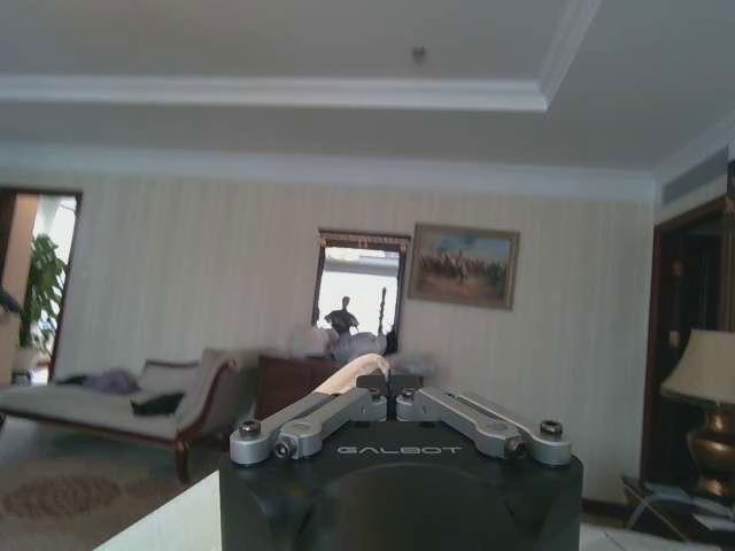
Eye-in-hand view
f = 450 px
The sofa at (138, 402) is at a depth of 3.15 m.
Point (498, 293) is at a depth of 3.49 m.
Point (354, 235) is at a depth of 3.65 m.
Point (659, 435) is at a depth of 3.08 m.
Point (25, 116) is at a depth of 3.51 m.
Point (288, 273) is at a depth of 3.81 m.
